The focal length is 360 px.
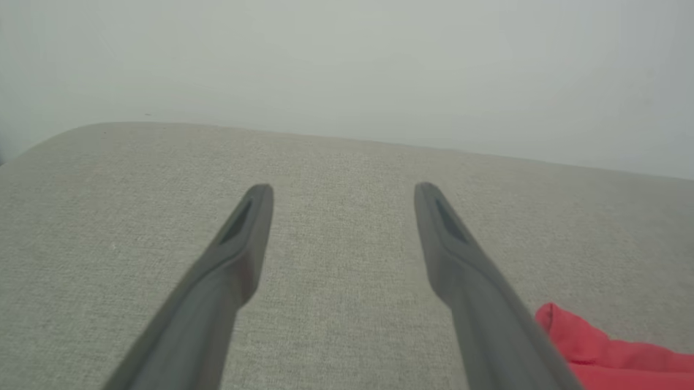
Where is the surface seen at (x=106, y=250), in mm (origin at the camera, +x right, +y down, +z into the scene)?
(-182, 41, 278)

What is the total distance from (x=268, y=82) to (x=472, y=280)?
0.621 m

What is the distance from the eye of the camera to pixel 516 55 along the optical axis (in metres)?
0.584

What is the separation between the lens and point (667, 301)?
281mm

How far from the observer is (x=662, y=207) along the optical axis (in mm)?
408

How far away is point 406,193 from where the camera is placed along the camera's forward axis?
0.379 meters

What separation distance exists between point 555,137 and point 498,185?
0.347m

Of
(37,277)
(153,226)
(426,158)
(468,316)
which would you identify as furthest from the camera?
(426,158)

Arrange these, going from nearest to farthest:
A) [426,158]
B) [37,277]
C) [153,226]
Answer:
[37,277]
[153,226]
[426,158]

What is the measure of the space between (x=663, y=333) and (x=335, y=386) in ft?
0.796

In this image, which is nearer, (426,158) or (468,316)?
(468,316)

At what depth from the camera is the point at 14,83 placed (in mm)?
655

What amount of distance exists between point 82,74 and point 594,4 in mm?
889

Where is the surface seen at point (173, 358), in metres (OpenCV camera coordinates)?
(-0.029, 0.027, 0.062)

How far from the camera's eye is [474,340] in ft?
0.216

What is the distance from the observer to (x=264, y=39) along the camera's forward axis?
58.9cm

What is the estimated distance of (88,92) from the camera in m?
0.657

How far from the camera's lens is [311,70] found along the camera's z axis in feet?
2.013

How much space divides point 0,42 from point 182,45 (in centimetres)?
34.0

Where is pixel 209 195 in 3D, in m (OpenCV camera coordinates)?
(-0.130, -0.001, 0.346)

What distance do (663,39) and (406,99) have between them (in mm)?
444

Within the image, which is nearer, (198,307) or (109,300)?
(198,307)

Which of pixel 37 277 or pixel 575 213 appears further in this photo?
pixel 575 213
